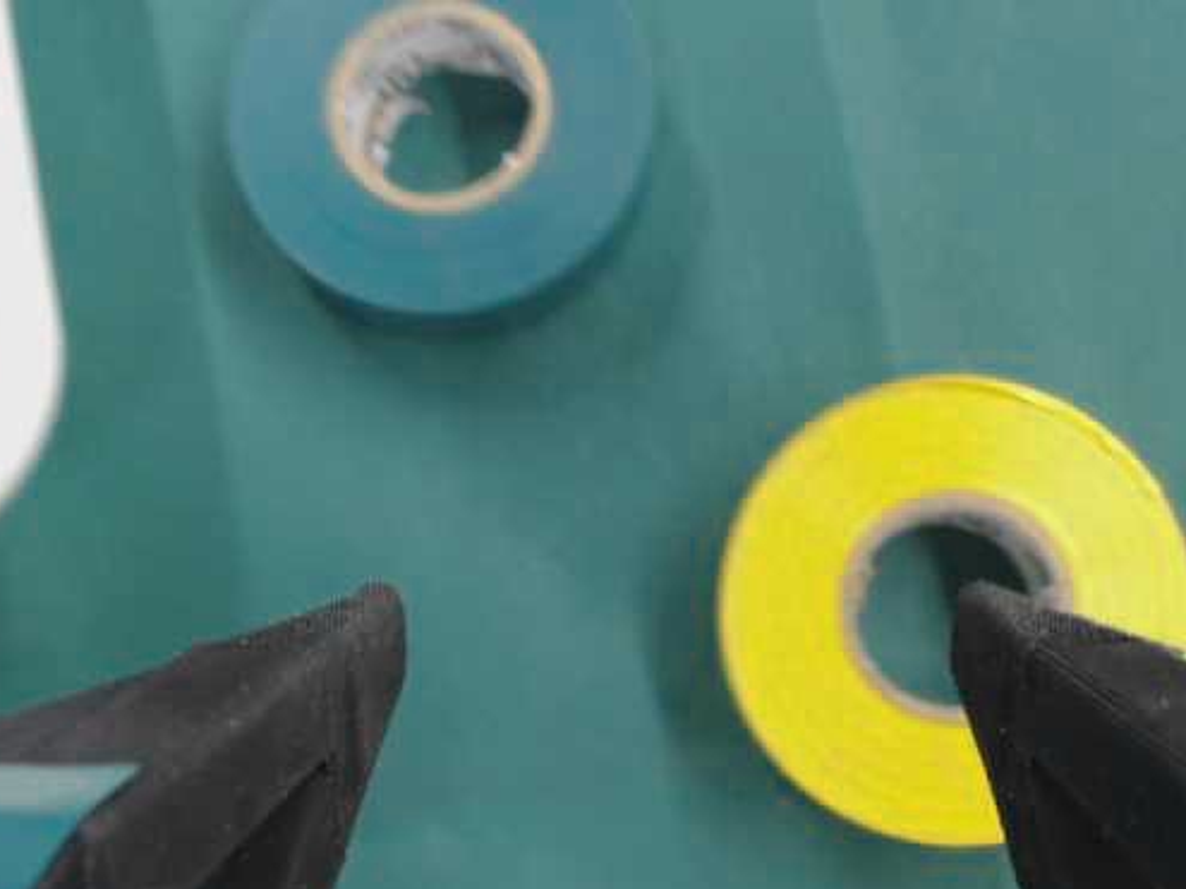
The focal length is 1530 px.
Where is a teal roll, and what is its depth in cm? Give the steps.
Pixel: (439, 252)
Edge pixels: (231, 159), (648, 159)
Span in pixels = 648 − 231 = 417 px
Physical span ≈ 6.9 cm
Depth = focal length × physical span / span in pixels = 1530 × 6.9 / 417 = 25.3 cm
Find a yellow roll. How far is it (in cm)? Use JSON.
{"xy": [808, 602], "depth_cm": 23.9}
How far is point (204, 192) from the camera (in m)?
0.269
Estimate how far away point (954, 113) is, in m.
0.267
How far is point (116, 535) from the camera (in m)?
0.261
